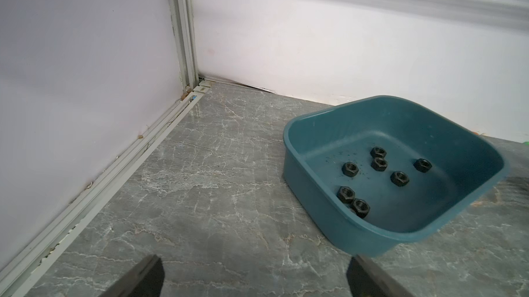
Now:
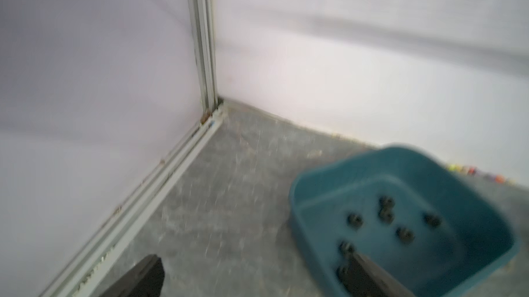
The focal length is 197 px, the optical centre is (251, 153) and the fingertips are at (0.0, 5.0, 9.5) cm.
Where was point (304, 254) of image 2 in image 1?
[303, 201]
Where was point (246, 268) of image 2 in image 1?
[240, 221]
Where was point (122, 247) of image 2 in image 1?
[95, 212]
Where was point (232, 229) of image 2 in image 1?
[222, 186]
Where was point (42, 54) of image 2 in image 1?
out of view
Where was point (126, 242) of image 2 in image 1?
[101, 207]
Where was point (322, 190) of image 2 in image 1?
[315, 145]
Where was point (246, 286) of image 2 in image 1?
[242, 238]
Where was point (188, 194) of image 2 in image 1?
[171, 157]
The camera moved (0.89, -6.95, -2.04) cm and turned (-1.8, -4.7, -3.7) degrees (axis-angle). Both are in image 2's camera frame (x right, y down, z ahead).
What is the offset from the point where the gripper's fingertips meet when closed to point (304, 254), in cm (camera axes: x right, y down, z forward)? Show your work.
Same point in image 1: (303, 201)
Lens distortion: small
Corrected for the turn = (303, 201) rotated by (1.8, 4.7, 3.7) degrees = (317, 199)
Disparity in y = 199 − 254 = -55 px
Pixels from centre = 199 − 153 = 46 px
Depth = (focal length × move down − pixels from centre × move ahead) ÷ disparity = (197 × (-6.95) − 46 × (-2.04)) ÷ (-55) = (-1369.15 − (-93.84)) ÷ (-55) = -1275.31 ÷ (-55) = 23.2 cm
Right of the camera ≈ 6.3 cm
Down from the camera ≈ 11.3 cm
Offset = (right, down, depth) − fingertips = (6.3, 11.3, 23.2) − (0.0, 5.0, 9.5) = (6.3, 6.3, 13.7) cm
Would closing now pinch that exact spot? no
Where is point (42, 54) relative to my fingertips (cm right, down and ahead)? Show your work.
Same point in image 1: out of view, so can't triangulate
Estimated depth ≈ 19.0 cm
Right of the camera ≈ -20.3 cm
Down from the camera ≈ -9.0 cm
Offset = (right, down, depth) − fingertips = (-20.3, -9.0, 19.0) − (0.0, 5.0, 9.5) = (-20.3, -14.0, 9.5) cm
Would closing now pinch that exact spot? no
